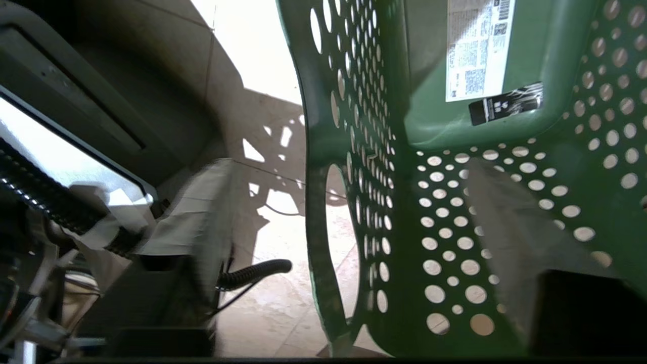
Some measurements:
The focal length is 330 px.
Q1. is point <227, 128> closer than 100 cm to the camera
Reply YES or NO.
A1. YES

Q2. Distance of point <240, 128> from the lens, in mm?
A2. 524 mm

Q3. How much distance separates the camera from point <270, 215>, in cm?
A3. 64.7 cm

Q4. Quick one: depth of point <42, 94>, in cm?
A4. 25.6 cm

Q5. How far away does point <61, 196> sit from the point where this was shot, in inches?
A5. 11.3 in

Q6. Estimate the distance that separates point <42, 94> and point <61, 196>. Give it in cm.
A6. 8.7 cm

